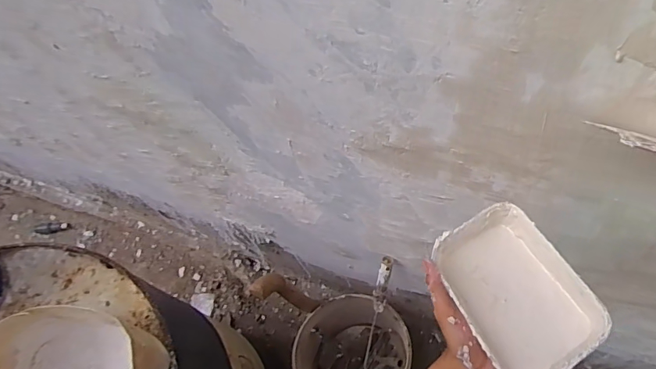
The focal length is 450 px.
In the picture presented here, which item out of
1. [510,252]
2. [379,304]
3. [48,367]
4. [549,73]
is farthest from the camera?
[379,304]

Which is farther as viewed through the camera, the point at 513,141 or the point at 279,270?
the point at 279,270

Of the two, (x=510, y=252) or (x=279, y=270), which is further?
(x=279, y=270)

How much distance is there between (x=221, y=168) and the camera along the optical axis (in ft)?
3.422

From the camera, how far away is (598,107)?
43.8cm

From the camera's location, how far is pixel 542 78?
0.437 meters

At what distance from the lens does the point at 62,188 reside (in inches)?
76.59

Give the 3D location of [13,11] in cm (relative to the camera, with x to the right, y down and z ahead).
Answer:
(-49.0, -27.3, 81.6)

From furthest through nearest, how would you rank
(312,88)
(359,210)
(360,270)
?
1. (360,270)
2. (359,210)
3. (312,88)

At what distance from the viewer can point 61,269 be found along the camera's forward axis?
2.745 feet

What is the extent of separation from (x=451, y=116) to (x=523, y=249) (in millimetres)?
191

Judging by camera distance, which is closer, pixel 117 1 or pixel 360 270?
pixel 117 1

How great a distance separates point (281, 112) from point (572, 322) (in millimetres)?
506

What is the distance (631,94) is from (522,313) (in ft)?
0.818

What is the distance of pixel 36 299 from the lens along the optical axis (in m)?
0.822

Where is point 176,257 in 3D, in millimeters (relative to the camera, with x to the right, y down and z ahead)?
(-577, 292, 1864)

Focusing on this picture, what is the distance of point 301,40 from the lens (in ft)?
1.813

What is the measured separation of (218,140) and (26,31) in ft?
1.128

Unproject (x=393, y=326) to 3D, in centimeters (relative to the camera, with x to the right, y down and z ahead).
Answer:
(18.7, 39.8, 122.2)

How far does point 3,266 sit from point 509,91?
0.859 metres

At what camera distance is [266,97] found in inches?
27.82

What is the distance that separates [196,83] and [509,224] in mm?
544

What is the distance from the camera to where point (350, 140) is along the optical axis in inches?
27.86
